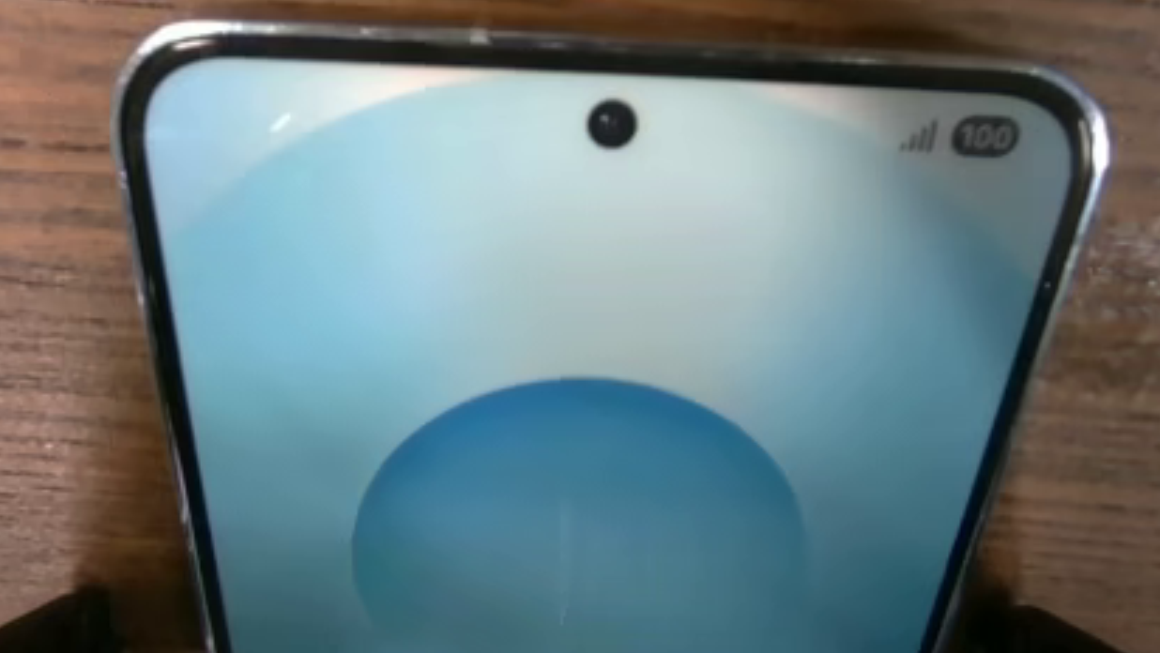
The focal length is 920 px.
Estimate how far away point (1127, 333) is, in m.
0.08
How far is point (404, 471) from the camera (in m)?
0.08
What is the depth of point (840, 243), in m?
0.07
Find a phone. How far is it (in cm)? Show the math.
Position in the image: (601, 296)
Endpoints: (170, 426), (1009, 426)
Apparent size = 1009 − 170 = 839 px
Physical size ≈ 7.0 cm
Distance from the camera = focal length × physical size / apparent size = 920 × 7.0 / 839 = 7.7 cm
